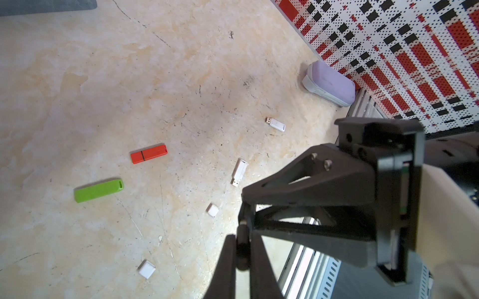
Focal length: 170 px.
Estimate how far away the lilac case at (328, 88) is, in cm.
46.5
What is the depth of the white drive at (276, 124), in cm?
44.0
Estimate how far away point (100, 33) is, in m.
0.301
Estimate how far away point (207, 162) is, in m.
0.337
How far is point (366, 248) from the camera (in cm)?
10.4
